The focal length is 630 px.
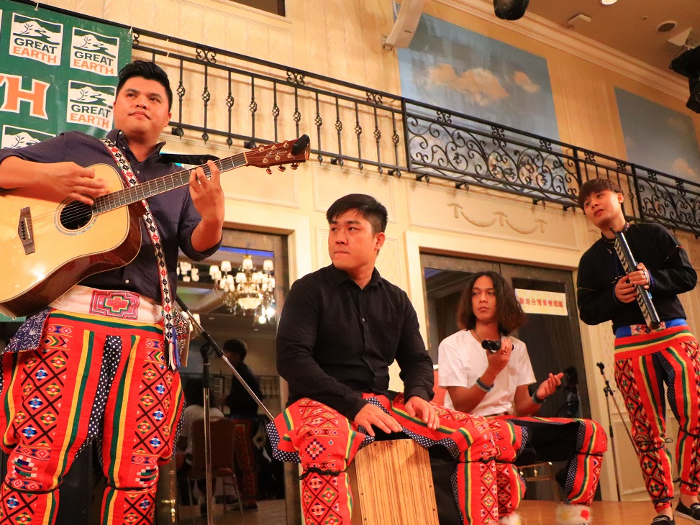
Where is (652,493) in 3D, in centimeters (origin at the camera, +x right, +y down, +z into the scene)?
(123, 94, 248)

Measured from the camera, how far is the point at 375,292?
2.07 meters

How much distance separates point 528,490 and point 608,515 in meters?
1.37

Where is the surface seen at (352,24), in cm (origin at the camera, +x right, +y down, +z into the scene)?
(3, -199, 528)

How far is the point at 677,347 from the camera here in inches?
97.8

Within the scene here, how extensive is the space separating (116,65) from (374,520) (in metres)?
3.22

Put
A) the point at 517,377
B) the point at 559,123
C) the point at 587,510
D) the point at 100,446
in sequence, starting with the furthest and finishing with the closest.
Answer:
the point at 559,123 > the point at 517,377 > the point at 587,510 > the point at 100,446

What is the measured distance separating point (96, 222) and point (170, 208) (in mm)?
234

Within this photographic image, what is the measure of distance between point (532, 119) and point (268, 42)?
9.03 feet

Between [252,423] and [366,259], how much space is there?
85.4 inches

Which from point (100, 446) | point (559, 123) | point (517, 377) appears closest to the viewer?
point (100, 446)

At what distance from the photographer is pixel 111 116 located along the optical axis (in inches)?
147

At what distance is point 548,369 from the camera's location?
17.6 ft

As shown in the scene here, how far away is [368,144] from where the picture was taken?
16.2 ft

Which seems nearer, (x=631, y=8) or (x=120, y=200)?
(x=120, y=200)

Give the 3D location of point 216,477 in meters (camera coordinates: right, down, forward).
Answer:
(-0.77, 1.24, 3.65)

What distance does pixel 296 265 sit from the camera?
4229 mm

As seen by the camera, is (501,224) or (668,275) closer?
(668,275)

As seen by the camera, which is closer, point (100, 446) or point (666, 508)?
point (100, 446)

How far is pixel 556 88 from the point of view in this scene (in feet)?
21.3

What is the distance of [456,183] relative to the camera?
5211mm

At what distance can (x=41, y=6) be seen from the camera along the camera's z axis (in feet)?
12.2

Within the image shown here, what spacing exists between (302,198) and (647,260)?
2.40m
